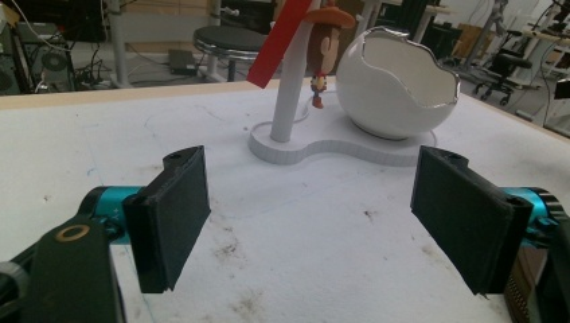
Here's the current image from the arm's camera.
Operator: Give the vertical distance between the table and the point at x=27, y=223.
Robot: about 0.0 cm
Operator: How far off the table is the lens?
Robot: about 15.0 cm
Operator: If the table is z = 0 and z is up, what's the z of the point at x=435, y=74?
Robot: about 8.9 cm
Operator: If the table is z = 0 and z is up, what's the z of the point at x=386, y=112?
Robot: about 5.6 cm
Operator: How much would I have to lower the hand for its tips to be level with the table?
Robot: about 8.7 cm
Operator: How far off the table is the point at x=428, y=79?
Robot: about 8.2 cm
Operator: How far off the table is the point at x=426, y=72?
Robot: about 8.8 cm
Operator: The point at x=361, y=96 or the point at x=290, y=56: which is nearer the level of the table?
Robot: the point at x=361, y=96
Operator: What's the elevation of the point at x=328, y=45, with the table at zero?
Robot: about 11.2 cm
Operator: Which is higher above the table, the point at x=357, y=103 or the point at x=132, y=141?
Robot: the point at x=357, y=103
